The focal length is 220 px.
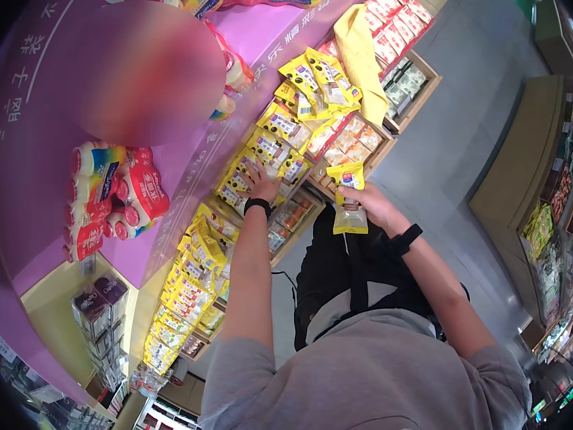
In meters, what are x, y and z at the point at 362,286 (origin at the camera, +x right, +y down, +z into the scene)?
(0.137, 0.131, 0.370)

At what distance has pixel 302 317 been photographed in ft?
1.403

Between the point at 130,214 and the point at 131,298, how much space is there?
34.7 cm

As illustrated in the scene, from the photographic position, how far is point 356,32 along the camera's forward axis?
0.362 metres

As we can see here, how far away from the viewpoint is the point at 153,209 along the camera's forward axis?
307 mm

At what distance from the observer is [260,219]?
439 millimetres

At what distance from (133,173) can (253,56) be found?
253 millimetres

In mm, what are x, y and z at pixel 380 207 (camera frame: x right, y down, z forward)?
(161, -12, 354)

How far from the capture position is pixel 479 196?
105.3cm

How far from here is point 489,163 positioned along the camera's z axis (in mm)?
986

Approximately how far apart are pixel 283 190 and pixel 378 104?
0.335 m

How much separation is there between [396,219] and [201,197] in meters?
0.469

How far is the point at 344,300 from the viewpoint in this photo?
1.183 ft

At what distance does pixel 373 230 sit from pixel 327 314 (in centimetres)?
18.3

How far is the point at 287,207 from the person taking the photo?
2.829 ft

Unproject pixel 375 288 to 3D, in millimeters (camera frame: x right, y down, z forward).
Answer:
(161, 136, 363)

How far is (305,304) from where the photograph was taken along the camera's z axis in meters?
0.446

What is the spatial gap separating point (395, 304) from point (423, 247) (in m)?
0.116
